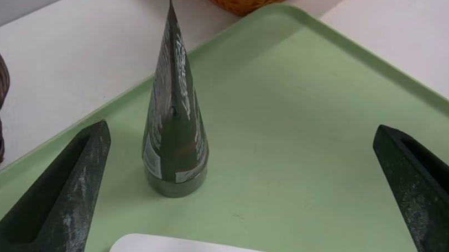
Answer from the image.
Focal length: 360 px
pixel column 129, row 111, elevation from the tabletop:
0.0 centimeters
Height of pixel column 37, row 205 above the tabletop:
16.9 centimeters
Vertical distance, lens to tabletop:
24.8 centimeters
